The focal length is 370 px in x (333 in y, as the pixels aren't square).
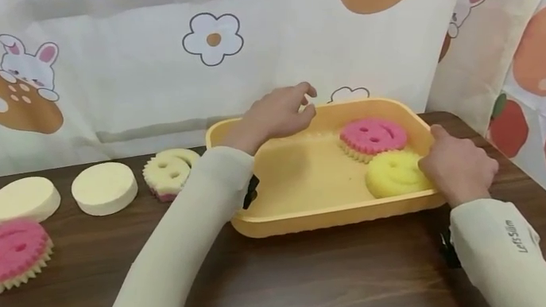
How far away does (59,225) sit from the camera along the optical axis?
0.542 metres

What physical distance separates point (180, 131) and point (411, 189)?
38.2 centimetres

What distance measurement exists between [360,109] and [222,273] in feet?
1.282

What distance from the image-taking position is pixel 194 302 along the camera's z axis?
0.462 meters

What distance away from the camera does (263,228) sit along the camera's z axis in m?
0.504

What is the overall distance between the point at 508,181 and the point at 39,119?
742mm

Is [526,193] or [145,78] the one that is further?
[526,193]

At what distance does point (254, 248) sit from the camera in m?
0.527

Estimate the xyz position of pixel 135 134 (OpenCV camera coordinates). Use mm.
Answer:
(-241, -36, 624)

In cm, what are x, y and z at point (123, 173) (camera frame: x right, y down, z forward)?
(-24.6, 3.8, 58.3)

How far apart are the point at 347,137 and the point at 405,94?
15.5cm

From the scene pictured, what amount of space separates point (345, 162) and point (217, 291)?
12.48 inches

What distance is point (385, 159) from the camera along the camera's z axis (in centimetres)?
59.9

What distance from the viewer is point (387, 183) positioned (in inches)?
22.67

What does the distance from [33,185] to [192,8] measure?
0.395 metres

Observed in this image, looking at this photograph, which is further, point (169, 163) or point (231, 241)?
point (169, 163)

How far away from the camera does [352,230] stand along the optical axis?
0.552m

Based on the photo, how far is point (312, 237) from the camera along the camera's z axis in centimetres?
54.6

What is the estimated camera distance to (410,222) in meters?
0.556

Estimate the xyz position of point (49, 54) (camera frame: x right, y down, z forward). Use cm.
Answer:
(-30.5, -15.1, 46.5)

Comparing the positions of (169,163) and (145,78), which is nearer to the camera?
(145,78)
